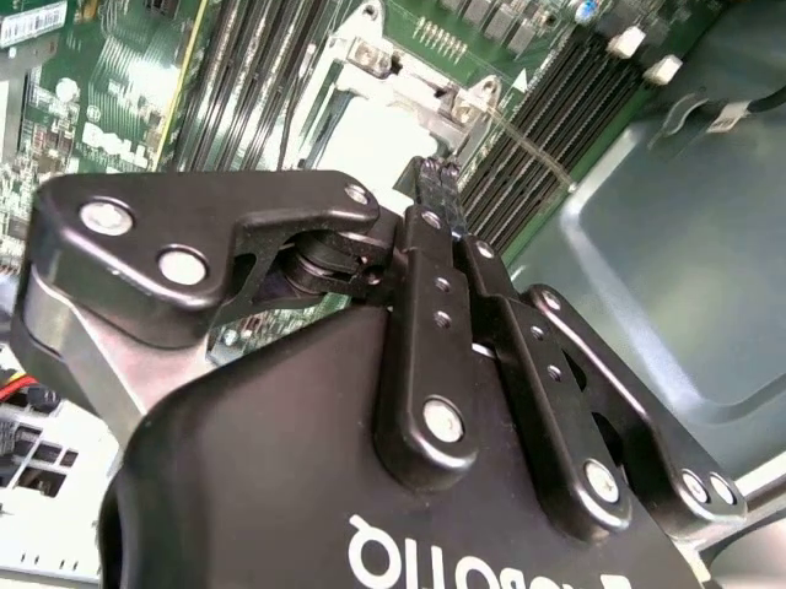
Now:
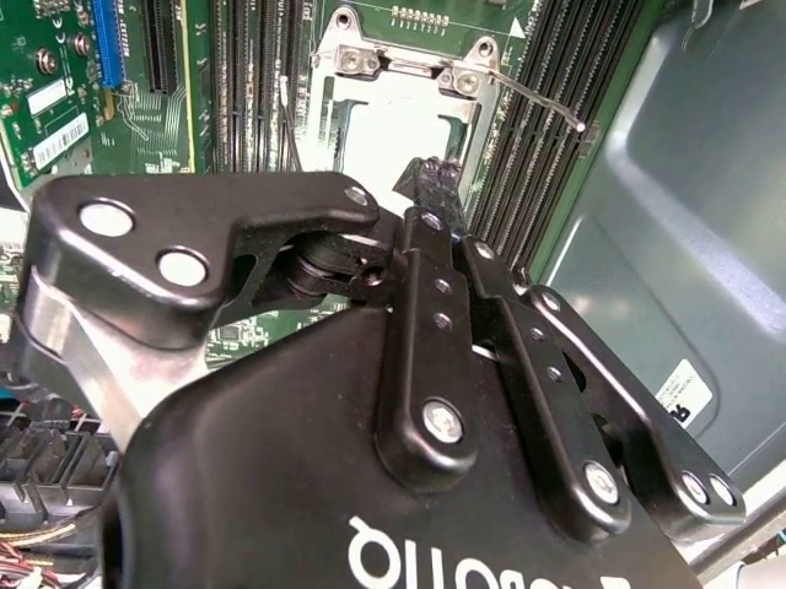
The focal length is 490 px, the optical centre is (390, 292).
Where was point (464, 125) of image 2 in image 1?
[449, 151]
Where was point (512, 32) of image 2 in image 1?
[516, 82]
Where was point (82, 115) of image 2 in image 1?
[63, 4]
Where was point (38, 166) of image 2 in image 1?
[2, 41]
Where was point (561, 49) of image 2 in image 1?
[554, 111]
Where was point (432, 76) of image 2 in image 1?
[436, 95]
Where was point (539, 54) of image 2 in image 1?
[534, 109]
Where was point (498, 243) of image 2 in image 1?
hidden
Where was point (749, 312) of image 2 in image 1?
[661, 386]
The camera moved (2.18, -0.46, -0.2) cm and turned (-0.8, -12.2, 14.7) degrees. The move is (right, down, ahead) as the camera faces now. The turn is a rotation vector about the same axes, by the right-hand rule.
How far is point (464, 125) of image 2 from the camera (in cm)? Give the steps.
Same point in image 1: (449, 151)
Lens distortion: small
Corrected for the turn = (449, 151) rotated by (0.8, 12.2, -14.7) degrees = (517, 113)
Parallax in x = 517 - 464 = 53 px
Pixels from centre = 517 - 390 = 127 px
Depth = (focal length * move right - pixels from centre * move ahead) / parallax = (490 * 2.18 - 127 * (-0.2)) / 53 = (1068.2 - (-25.4)) / 53 = 1093.6 / 53 = 20.6 cm
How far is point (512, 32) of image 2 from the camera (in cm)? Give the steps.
Same point in image 1: (516, 82)
Lens distortion: small
Corrected for the turn = (516, 82) rotated by (0.8, 12.2, -14.7) degrees = (570, 18)
Parallax in x = 570 - 512 = 58 px
Pixels from centre = 570 - 390 = 180 px
Depth = (focal length * move right - pixels from centre * move ahead) / parallax = (490 * 2.18 - 180 * (-0.2)) / 58 = (1068.2 - (-36)) / 58 = 1104.2 / 58 = 19.0 cm
